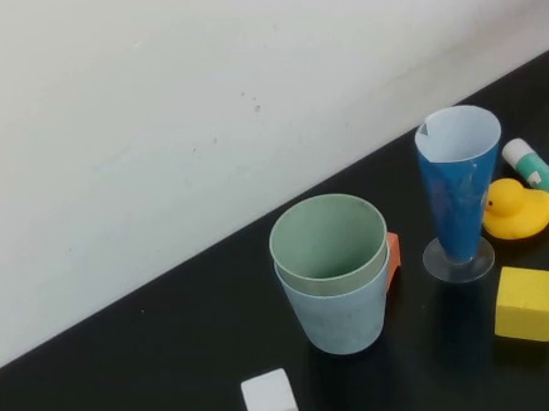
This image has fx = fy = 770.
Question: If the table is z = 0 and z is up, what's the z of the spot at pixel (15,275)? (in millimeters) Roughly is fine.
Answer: 83 mm.

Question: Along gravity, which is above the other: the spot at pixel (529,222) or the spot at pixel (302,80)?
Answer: The spot at pixel (302,80).

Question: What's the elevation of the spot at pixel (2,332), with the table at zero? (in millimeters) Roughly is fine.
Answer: 35 mm.

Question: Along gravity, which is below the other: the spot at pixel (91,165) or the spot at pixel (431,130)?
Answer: The spot at pixel (431,130).

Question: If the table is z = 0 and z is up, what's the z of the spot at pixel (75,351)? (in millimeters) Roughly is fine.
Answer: 0 mm.

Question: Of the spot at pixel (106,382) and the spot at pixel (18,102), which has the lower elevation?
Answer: The spot at pixel (106,382).

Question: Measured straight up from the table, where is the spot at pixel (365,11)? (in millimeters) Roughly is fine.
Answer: 145 mm.

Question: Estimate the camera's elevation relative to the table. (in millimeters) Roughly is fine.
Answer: 480 mm.

